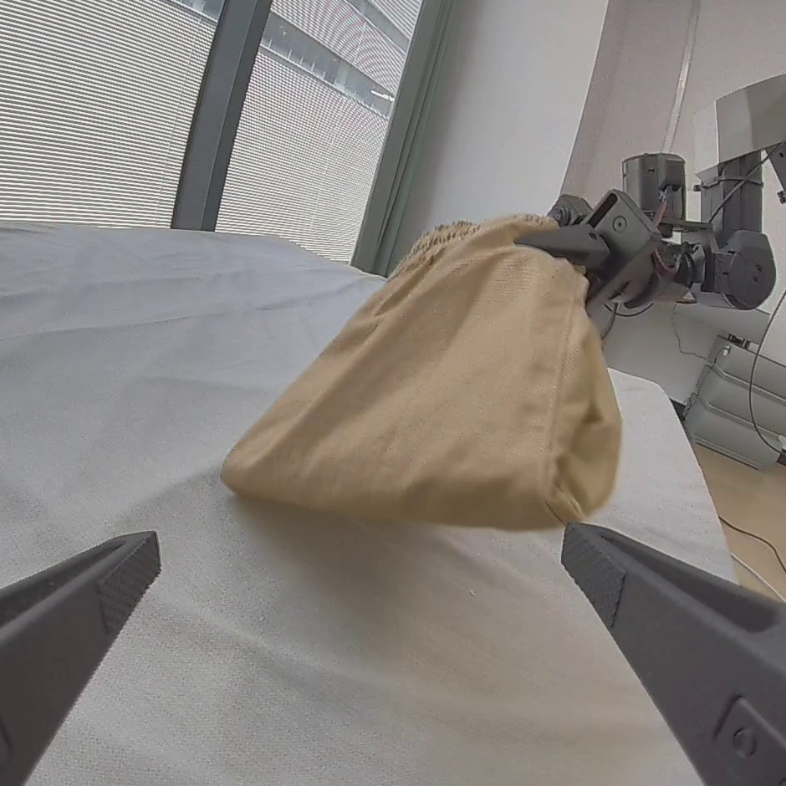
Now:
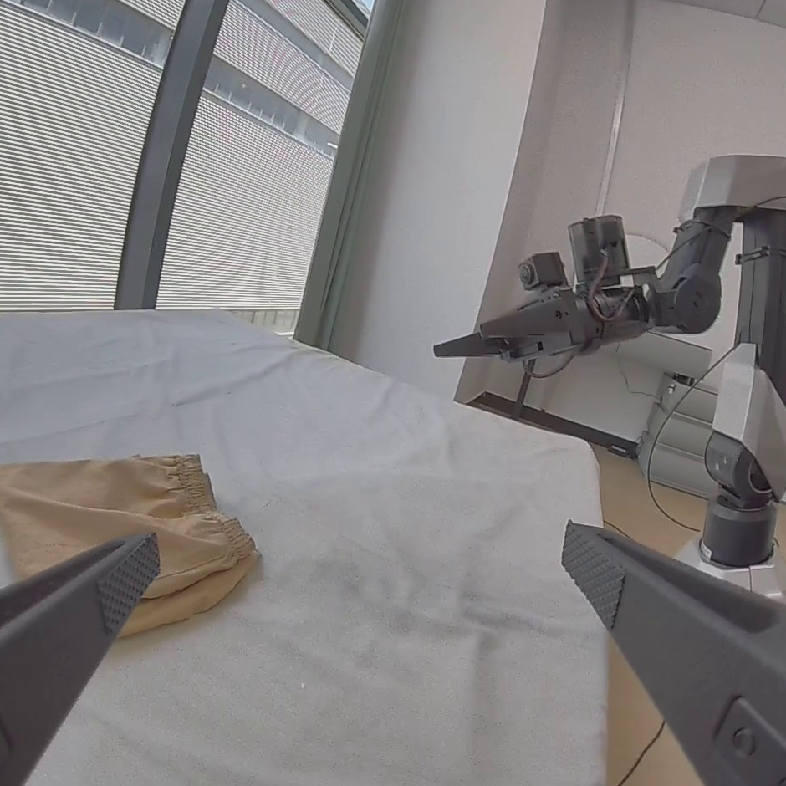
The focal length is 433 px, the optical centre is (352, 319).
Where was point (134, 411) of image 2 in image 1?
[216, 312]
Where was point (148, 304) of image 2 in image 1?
[210, 233]
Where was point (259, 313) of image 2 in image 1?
[315, 254]
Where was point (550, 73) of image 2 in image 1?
[618, 21]
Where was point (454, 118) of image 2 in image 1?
[521, 58]
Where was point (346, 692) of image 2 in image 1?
[517, 598]
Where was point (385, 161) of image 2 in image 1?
[447, 100]
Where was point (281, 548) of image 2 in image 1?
hidden
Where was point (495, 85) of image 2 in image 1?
[564, 28]
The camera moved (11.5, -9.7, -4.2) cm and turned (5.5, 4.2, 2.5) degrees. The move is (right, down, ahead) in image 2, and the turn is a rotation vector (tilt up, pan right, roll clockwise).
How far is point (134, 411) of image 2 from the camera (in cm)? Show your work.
Match in image 1: (216, 312)
Lens distortion: too large to triangulate
Estimated depth ≈ 69.6 cm
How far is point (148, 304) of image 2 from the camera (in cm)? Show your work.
Match in image 1: (210, 233)
Lens distortion: too large to triangulate
Estimated depth ≈ 147.0 cm
